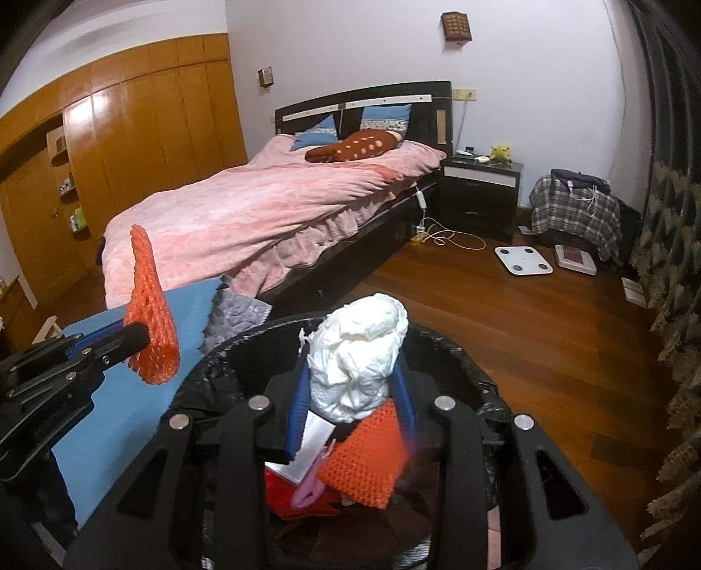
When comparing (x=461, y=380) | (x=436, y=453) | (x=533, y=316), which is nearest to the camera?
(x=436, y=453)

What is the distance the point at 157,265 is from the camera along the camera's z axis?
62.6cm

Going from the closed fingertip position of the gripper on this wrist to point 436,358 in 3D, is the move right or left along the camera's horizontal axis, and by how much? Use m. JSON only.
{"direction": "right", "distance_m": 0.099}

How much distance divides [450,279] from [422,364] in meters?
1.00

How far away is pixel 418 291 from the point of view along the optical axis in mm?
1187

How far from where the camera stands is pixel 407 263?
4.544 feet

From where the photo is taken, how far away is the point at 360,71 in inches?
66.36

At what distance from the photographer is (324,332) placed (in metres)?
0.11

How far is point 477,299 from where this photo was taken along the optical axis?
1090 mm

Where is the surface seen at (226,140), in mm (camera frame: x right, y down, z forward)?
(-1631, -1911, 2832)

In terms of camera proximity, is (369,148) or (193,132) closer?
(369,148)

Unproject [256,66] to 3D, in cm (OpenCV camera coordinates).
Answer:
(-112.1, -259.9, 220.1)

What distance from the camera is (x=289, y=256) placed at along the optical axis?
0.93 meters

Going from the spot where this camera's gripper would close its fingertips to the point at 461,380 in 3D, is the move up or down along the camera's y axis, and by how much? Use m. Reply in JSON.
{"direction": "down", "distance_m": 0.062}

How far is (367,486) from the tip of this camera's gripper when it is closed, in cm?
20.7

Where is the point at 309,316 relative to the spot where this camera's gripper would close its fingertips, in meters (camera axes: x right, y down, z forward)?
(-0.059, 0.002, 0.240)

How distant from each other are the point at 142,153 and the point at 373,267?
290.0 centimetres

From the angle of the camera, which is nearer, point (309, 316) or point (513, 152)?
point (309, 316)

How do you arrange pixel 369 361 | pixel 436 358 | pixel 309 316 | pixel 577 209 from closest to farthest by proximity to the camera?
pixel 369 361 < pixel 436 358 < pixel 309 316 < pixel 577 209

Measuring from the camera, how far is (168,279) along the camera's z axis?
62.2 centimetres

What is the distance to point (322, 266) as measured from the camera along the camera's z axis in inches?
39.99

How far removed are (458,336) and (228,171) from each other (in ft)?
6.76

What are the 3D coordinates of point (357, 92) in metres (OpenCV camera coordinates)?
(0.044, -1.617, 1.797)

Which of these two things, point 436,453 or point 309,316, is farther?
point 309,316

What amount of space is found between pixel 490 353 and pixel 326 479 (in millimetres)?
789

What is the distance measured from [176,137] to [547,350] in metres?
3.75

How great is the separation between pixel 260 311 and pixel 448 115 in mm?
1777
